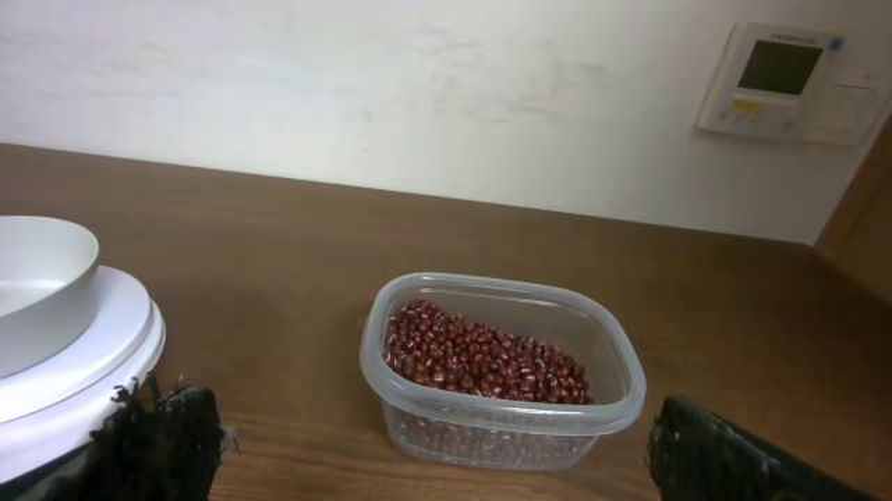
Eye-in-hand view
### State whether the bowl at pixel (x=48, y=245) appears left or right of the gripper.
Left.

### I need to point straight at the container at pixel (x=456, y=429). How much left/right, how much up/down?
Right: 0.7 centimeters, then down: 11.6 centimeters.

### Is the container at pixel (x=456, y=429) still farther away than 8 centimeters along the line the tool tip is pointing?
Yes.

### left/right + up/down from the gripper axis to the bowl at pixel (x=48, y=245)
Left: 26.0 centimeters, then down: 4.9 centimeters.

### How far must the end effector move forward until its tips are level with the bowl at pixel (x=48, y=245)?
~19.5 centimeters.

